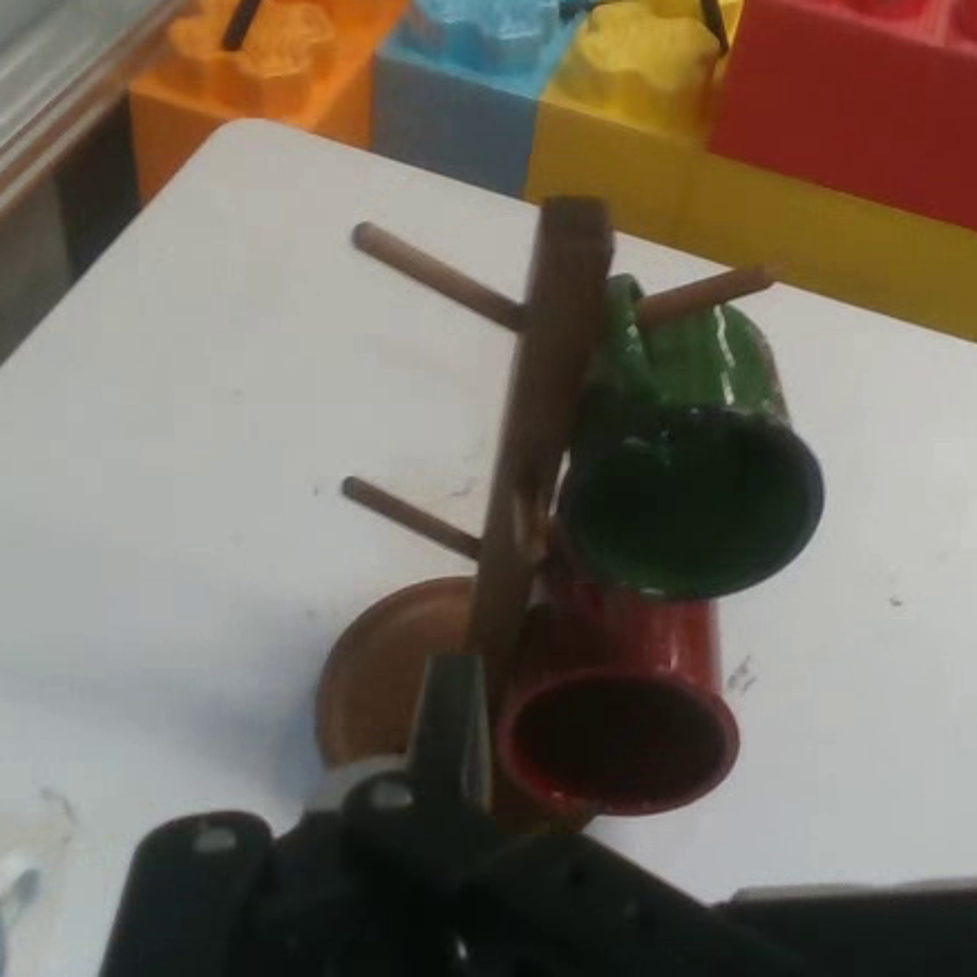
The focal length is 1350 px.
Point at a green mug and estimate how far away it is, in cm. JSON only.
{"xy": [694, 490], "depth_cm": 50.3}
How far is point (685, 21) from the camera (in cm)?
120.9
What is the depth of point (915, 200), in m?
1.117
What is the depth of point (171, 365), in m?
0.765
